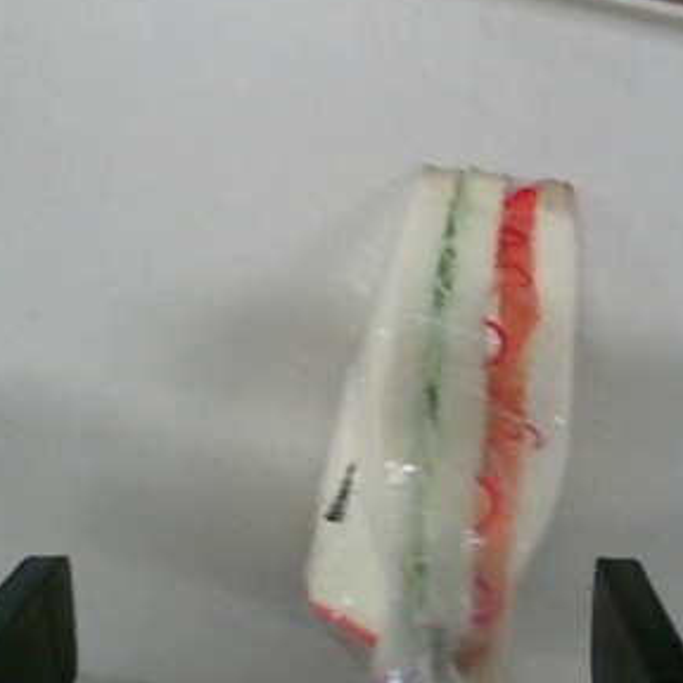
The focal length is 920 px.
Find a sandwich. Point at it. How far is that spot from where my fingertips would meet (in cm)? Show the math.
Where the fingertips would meet: at (341, 575), depth ≈ 16.3 cm
Sandwich: at (463, 411), depth ≈ 23.2 cm
Ahead = object depth − fingertip depth = 23.2 − 16.3 = 6.9 cm
Right of the fingertips ≈ 2.6 cm
Down from the fingertips ≈ -1.9 cm
Straight-line distance = √(ahead² + right² + down²) = √(6.9² + 2.6² + (-1.9)²) = 7.6 cm
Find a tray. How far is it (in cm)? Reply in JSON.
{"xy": [72, 174], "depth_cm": 27.4}
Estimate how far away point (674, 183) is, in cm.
28.4
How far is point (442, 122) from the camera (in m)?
0.277
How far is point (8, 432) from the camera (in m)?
0.286
